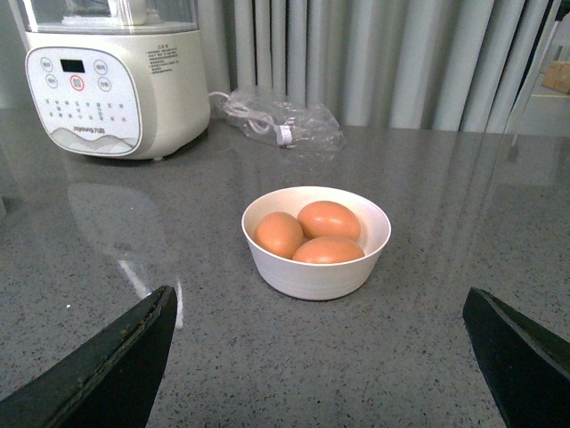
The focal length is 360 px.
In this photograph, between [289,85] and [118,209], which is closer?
[118,209]

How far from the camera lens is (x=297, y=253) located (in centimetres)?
26.8

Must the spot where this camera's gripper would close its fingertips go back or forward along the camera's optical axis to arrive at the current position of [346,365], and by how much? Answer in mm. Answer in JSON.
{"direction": "forward", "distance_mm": 125}

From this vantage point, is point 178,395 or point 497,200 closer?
point 178,395

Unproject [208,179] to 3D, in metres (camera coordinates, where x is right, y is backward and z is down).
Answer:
(-0.100, -0.461, -0.050)

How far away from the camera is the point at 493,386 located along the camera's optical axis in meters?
0.09

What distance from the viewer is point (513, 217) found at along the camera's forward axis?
0.39m

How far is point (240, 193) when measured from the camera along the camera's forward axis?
0.43 metres

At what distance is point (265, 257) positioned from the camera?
0.25 metres

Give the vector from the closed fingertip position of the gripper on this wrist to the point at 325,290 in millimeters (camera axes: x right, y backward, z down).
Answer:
(21, -159, 30)

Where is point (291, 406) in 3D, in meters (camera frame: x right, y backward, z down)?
(0.003, -0.202, 0.108)

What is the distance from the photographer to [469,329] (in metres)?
0.10

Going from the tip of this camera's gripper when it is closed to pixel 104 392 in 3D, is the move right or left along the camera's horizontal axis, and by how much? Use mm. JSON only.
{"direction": "left", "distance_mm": 43}

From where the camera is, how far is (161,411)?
199mm

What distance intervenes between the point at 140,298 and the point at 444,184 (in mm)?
386

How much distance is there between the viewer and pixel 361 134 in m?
0.64

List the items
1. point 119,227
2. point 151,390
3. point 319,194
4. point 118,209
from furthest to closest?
point 118,209
point 119,227
point 319,194
point 151,390

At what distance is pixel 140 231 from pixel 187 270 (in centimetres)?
8.7

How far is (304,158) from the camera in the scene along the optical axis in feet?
1.75

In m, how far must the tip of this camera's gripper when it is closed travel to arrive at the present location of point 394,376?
0.15

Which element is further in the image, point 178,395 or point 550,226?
point 550,226

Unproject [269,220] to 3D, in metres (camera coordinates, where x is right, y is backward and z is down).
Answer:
(-0.013, -0.295, 0.002)

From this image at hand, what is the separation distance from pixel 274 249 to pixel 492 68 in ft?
1.82

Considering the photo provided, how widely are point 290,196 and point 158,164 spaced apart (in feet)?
0.84

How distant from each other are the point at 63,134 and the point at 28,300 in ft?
0.92

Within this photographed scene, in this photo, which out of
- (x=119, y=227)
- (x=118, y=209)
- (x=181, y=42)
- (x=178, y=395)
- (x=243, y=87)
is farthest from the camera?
(x=243, y=87)

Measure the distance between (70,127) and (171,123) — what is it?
0.13 m
